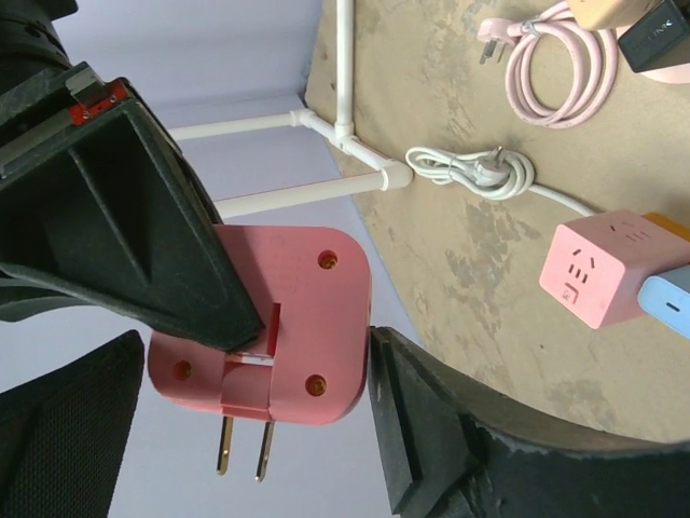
<question>Give me the fingertip distance to the black plug adapter.</question>
<answer>Around 28.4 cm, I'd say.</answer>
